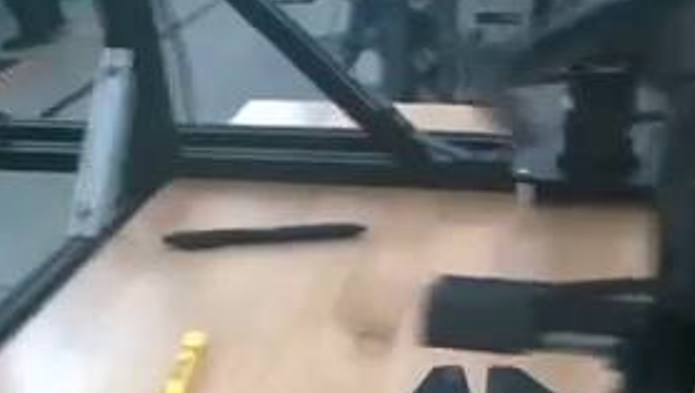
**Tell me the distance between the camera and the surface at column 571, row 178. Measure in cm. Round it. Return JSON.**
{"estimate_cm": 59}

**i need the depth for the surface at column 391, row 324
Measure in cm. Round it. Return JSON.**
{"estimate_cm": 48}

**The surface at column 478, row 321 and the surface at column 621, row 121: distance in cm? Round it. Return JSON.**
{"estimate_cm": 41}

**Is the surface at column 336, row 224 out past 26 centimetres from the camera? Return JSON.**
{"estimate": true}

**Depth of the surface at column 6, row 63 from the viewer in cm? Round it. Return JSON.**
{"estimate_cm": 364}

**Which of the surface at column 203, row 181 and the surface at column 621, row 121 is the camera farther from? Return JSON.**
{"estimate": "surface at column 203, row 181"}

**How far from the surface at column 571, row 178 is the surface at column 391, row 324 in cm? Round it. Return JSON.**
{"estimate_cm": 20}

